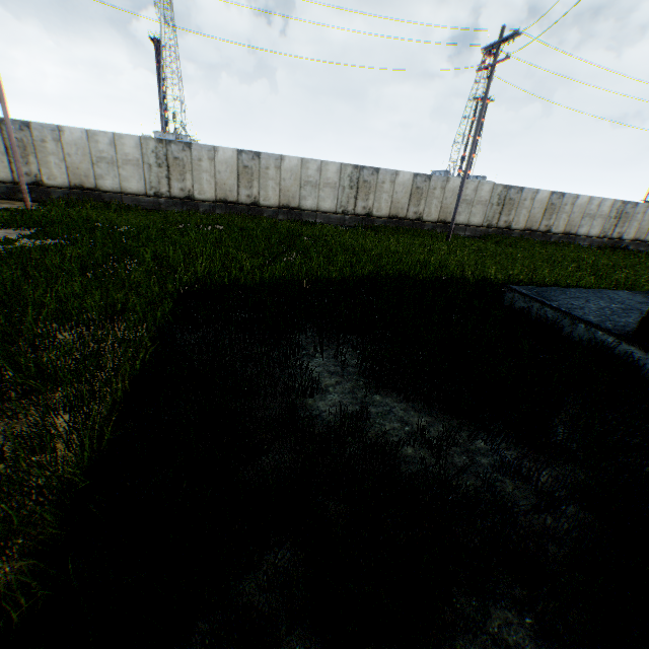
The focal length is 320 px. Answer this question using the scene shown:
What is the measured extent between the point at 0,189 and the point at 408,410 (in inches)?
904

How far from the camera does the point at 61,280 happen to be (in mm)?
6609

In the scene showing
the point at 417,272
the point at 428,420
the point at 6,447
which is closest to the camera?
the point at 6,447

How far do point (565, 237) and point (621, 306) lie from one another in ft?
71.5

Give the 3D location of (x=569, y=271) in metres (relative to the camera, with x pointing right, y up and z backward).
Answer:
(10.22, 2.22, -13.54)

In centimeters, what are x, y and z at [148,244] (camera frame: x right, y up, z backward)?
(-580, 263, -1070)

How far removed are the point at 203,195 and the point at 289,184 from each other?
5059 mm

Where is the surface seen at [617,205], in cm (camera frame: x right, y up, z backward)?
(2285, 931, -2534)

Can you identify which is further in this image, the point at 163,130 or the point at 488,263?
the point at 163,130

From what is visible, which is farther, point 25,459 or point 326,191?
point 326,191

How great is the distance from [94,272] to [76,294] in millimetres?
1943

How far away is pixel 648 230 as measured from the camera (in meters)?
27.1

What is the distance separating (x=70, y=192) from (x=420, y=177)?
20282mm

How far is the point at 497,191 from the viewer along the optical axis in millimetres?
22656

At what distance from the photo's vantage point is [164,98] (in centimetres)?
7450

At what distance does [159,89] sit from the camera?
71.4 m

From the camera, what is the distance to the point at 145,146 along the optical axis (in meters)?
17.2

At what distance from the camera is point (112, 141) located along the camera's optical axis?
16.8 m

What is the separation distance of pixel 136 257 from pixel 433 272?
374 inches

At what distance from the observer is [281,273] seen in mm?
9211

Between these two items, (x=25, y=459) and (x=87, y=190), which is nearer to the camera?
(x=25, y=459)

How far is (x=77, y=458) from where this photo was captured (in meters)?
2.83

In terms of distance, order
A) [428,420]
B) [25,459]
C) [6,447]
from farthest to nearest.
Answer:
[428,420] > [6,447] > [25,459]
